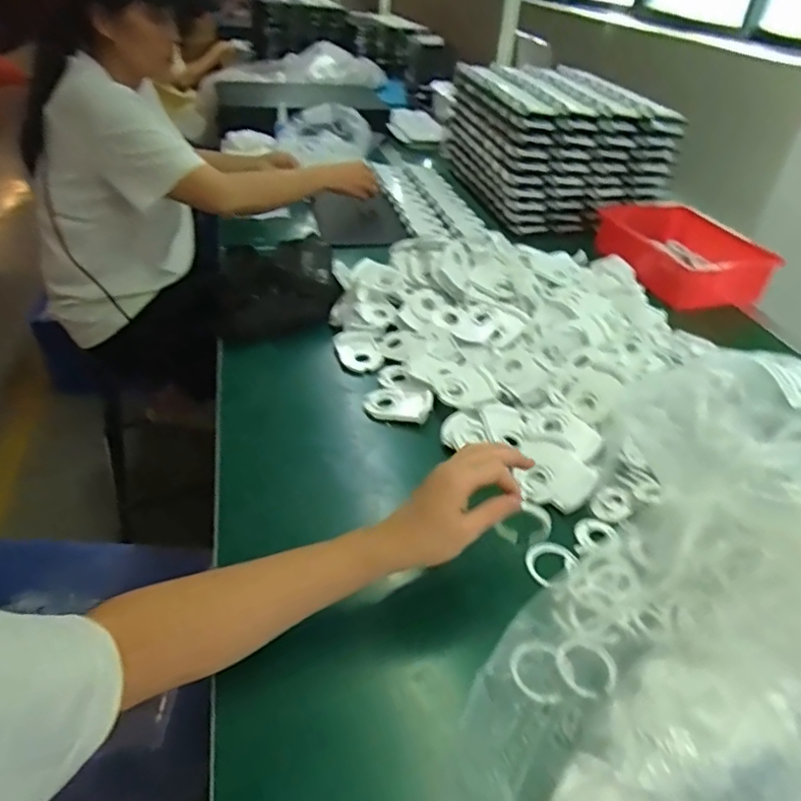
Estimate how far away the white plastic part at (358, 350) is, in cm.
86.0
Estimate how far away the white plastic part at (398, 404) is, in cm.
76.1
